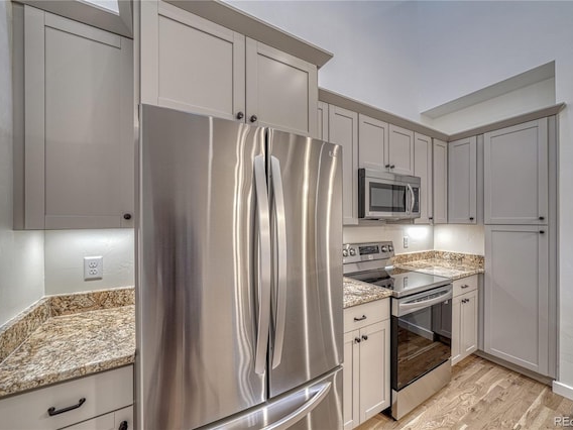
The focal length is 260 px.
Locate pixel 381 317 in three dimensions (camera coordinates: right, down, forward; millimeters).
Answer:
(656, 698, 1737)

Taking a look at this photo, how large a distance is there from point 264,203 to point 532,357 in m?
2.85

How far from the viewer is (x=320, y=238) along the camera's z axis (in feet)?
4.11

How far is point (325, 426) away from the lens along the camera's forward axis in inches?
50.6

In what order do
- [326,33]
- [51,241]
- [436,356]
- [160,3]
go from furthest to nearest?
1. [326,33]
2. [436,356]
3. [51,241]
4. [160,3]

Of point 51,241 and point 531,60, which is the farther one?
point 531,60

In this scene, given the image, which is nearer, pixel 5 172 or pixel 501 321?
pixel 5 172

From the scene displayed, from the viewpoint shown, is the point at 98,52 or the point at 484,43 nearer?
the point at 98,52

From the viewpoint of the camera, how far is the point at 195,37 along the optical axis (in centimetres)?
118

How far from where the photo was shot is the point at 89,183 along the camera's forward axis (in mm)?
1275

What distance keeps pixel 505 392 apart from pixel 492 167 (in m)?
1.99

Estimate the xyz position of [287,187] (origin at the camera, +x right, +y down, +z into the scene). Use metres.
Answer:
(0.01, -0.12, 1.15)

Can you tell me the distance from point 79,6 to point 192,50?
0.54 m

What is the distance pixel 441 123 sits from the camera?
320 centimetres

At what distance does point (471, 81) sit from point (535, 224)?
62.9 inches

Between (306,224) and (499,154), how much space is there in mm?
2409

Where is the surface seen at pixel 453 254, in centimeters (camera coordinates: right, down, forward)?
(197, 47, 296)

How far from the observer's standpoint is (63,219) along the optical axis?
1.23 meters

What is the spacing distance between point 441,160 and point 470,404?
7.37ft

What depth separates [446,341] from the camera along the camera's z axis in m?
2.12

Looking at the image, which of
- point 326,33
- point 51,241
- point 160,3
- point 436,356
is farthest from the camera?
point 326,33

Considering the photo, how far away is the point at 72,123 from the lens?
125cm

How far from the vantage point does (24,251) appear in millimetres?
1230
